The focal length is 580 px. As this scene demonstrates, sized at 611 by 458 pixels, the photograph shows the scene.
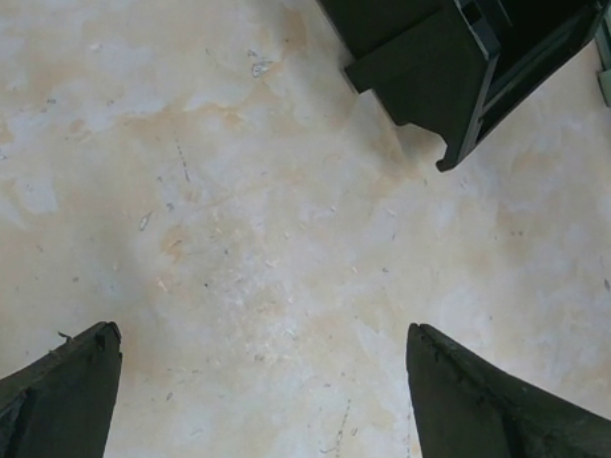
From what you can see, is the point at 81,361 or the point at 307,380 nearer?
the point at 81,361

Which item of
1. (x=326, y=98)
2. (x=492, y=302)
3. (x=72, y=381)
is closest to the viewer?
(x=72, y=381)

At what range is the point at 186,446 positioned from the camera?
23.1cm

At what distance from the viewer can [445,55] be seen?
225 millimetres

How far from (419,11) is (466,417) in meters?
0.166

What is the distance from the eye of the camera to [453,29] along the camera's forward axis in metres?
0.214

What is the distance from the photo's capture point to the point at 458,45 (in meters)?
0.218

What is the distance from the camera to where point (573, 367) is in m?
0.337

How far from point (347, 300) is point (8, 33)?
180 mm

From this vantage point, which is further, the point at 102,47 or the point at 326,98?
the point at 326,98

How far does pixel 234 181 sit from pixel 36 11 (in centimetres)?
10.1

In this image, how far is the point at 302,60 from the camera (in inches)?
10.56

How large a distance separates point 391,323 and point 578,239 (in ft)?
0.455

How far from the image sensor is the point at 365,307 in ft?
0.904

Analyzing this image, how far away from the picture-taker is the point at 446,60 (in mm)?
228

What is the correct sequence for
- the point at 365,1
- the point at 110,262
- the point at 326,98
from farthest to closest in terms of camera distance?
the point at 326,98 → the point at 365,1 → the point at 110,262

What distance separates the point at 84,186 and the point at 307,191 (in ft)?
0.322

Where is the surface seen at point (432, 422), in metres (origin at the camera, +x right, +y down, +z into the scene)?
(0.028, 0.043, 0.126)

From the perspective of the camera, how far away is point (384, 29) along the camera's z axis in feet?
0.812

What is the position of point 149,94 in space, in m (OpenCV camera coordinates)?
(-0.064, -0.055, 0.234)

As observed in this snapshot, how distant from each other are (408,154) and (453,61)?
2.84 inches

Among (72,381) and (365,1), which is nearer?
(72,381)

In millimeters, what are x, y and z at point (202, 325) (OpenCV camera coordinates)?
(-44, 41, 238)
